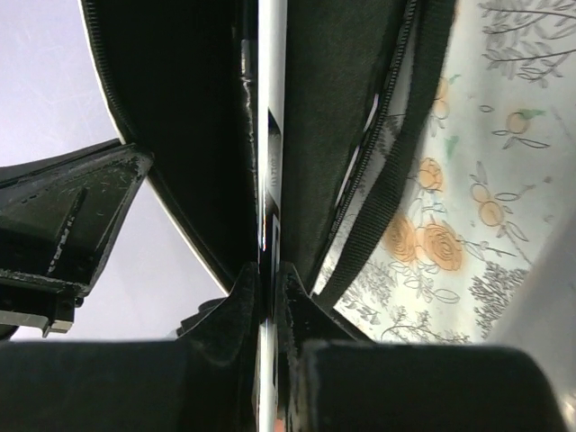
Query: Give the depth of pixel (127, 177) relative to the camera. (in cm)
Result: I'd estimate 19.2 cm.
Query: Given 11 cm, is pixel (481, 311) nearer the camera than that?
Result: No
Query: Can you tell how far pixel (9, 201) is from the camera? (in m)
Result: Its depth is about 0.172 m.
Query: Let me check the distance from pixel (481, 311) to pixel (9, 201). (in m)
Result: Around 0.232 m.
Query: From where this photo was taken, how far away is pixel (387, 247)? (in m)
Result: It's 0.263 m away.
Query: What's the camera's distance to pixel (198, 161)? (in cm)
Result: I'd estimate 20.5 cm.
